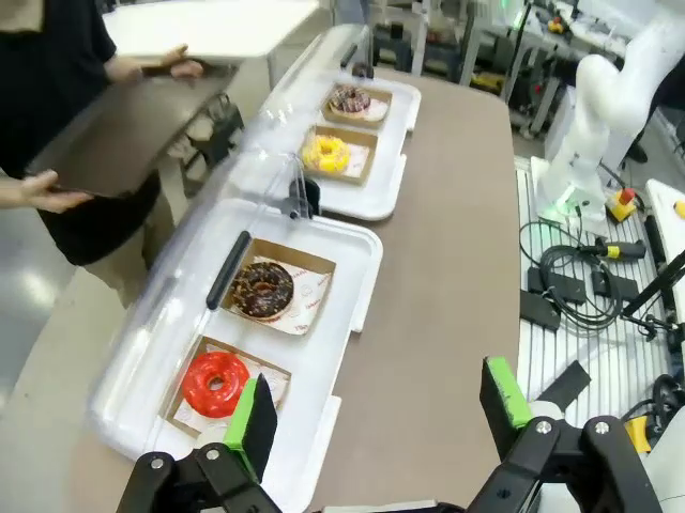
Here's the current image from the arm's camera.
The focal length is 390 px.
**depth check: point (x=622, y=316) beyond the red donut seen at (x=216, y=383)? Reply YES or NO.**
YES.

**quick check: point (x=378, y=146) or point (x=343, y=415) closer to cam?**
Point (x=343, y=415).

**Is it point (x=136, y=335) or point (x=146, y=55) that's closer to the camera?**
Point (x=136, y=335).

